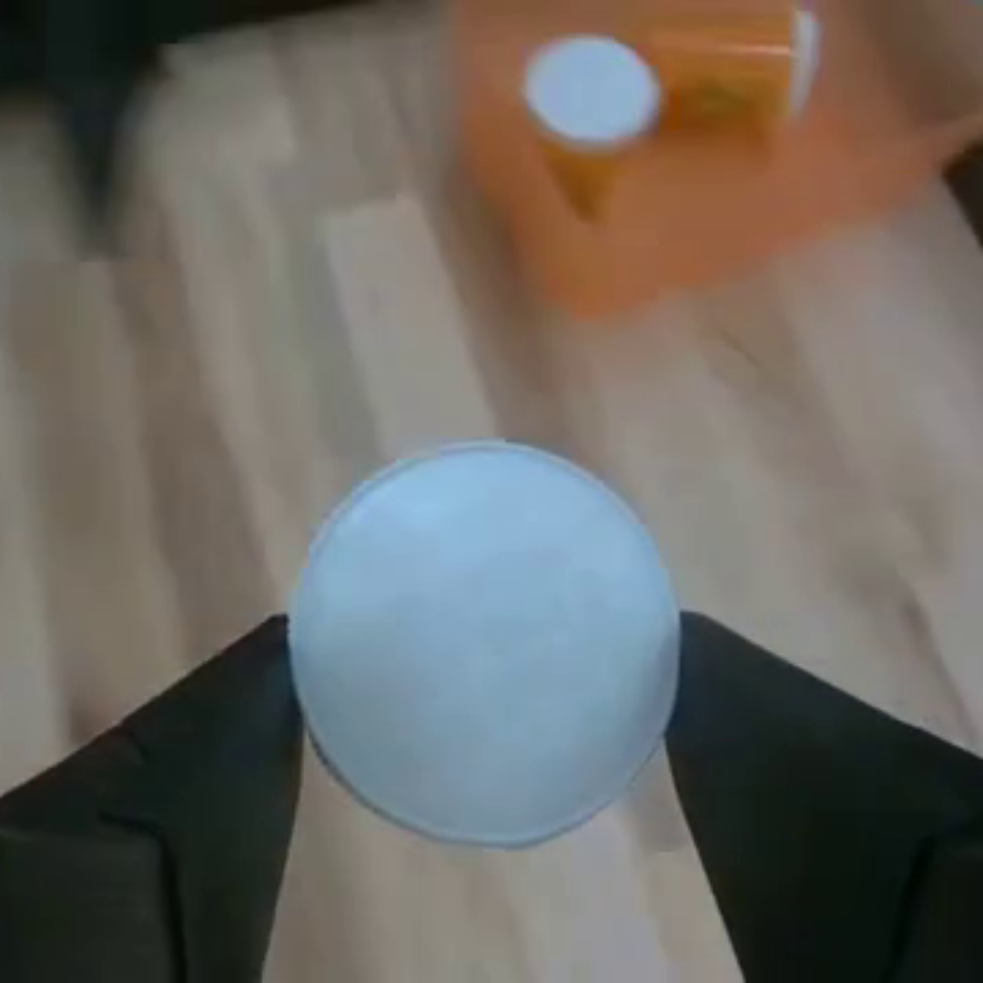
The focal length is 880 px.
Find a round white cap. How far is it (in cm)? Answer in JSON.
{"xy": [484, 637], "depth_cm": 9.8}
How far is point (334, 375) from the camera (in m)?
0.345
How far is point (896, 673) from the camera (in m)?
0.316
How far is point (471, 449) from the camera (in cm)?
10.4
